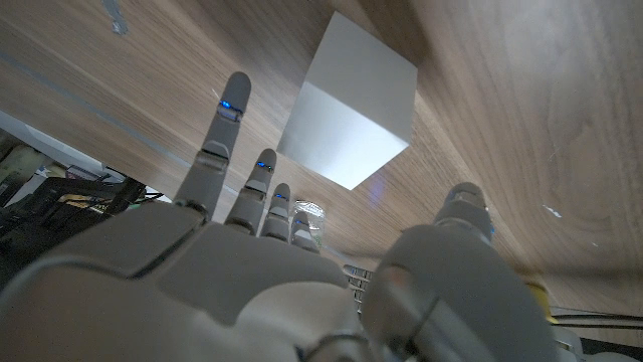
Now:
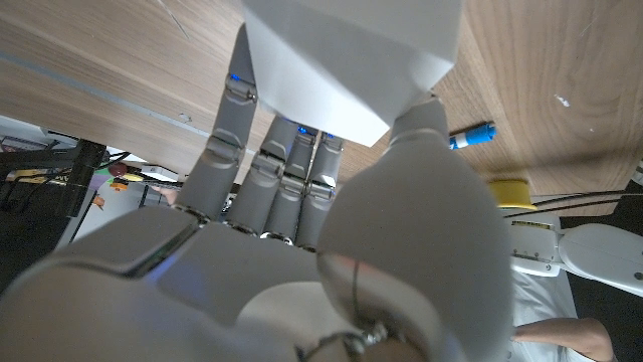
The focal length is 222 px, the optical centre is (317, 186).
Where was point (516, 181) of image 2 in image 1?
[532, 286]
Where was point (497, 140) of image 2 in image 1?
[499, 238]
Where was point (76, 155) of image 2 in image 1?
[120, 189]
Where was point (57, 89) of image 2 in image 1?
[126, 139]
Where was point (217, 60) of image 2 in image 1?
[249, 137]
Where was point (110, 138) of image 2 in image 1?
[151, 180]
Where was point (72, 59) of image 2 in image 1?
[145, 121]
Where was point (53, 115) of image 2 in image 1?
[115, 156]
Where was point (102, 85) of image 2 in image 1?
[159, 141]
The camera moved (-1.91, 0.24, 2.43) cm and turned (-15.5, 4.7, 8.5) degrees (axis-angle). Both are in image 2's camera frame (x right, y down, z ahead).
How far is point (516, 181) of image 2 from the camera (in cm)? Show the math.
Match in image 1: (532, 286)
Lens distortion: small, but non-square pixels can throw off triangulation
Depth by eye: about 40.3 cm
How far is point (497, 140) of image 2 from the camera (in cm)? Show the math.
Match in image 1: (499, 238)
Lens distortion: small
Without the rotation = (499, 238) rotated by (15.5, -4.7, -8.5) degrees = (470, 152)
Parallax in x = 470 - 497 = -27 px
Pixels from centre = 470 - 317 = 153 px
Depth = (focal length * move right - pixels from centre * move ahead) / parallax = (222 * (-1.91) - 153 * 2.43) / (-27) = (-424.02 - 371.79) / (-27) = -795.81 / (-27) = 29.5 cm
